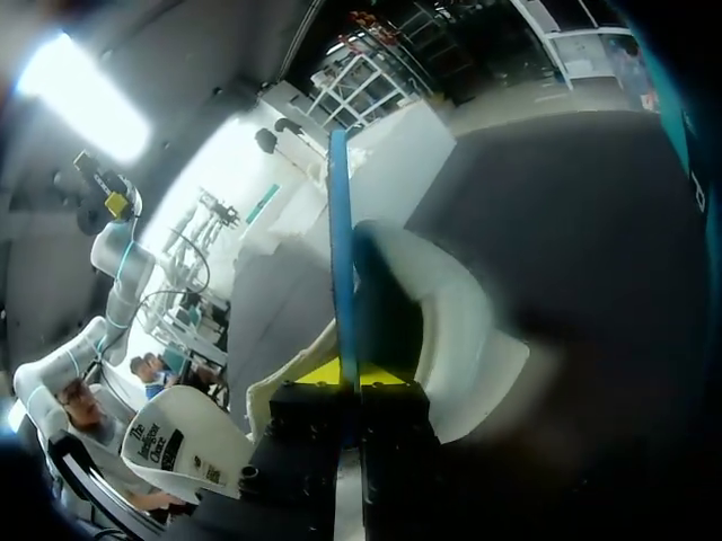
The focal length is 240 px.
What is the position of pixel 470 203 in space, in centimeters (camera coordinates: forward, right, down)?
(23.2, 12.9, -7.5)

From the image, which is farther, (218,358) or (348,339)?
(218,358)

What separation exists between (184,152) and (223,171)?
0.986m

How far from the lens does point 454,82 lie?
250.2cm

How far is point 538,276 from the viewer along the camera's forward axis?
0.437 ft

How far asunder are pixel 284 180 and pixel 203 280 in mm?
2281

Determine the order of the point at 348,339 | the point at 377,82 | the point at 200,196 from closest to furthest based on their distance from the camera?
the point at 348,339
the point at 200,196
the point at 377,82

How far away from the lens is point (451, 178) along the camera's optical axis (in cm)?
28.5

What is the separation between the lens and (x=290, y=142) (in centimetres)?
397.1

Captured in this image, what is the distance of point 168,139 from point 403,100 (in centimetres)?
411.0

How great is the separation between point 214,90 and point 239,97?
0.569 metres

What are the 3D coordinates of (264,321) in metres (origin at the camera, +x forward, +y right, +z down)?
(0.519, -0.207, 0.116)

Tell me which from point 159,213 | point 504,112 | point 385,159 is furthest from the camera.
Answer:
point 159,213

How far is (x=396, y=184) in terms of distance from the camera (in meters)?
0.290

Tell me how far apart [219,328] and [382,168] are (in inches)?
159.40

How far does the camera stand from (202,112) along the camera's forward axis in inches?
122.88

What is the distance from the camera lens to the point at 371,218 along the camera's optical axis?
283 mm

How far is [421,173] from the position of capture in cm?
30.6

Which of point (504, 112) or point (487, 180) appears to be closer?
point (487, 180)

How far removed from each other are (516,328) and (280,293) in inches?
19.65

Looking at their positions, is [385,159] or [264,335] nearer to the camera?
[385,159]

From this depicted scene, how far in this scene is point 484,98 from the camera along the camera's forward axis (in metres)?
2.006

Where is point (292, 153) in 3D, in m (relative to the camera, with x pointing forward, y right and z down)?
(4.025, -1.156, -2.240)
